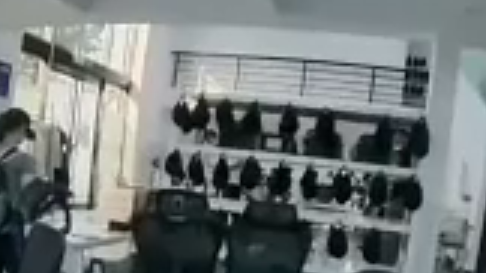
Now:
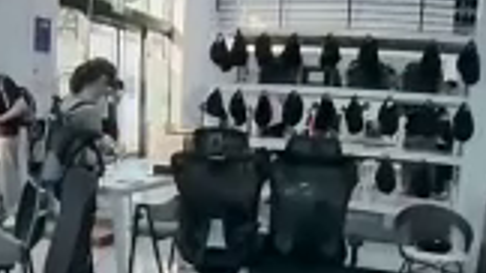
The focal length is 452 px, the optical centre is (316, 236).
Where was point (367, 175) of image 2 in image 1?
[320, 240]
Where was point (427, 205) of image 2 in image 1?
[377, 270]
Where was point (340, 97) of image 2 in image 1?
[296, 164]
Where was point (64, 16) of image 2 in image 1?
[24, 62]
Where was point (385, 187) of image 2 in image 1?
[337, 252]
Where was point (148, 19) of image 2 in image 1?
[107, 72]
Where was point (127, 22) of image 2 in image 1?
[86, 73]
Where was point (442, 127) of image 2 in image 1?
[392, 196]
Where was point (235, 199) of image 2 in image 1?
[191, 259]
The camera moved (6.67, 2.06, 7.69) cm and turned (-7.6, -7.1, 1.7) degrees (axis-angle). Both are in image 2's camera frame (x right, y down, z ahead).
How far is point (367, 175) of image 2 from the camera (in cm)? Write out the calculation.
Same point in image 1: (320, 240)
Lens distortion: small
Without the rotation = (320, 240) rotated by (7.6, 7.1, -1.7) degrees = (376, 178)
Disparity in x = 376 - 367 = 9 px, too small to triangulate
Estimated depth ~ 337.6 cm
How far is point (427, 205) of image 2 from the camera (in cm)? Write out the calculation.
Same point in image 1: (377, 270)
Lens distortion: small
Without the rotation = (377, 270) rotated by (7.6, 7.1, -1.7) degrees = (435, 207)
Disparity in x = 435 - 427 = 8 px, too small to triangulate
Estimated depth ~ 308.6 cm
